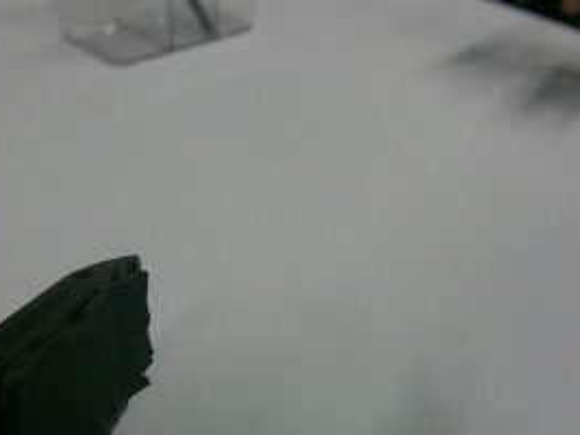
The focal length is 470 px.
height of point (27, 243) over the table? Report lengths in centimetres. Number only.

0.0

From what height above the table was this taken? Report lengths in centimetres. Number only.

13.9

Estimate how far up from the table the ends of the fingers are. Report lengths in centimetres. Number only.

5.7

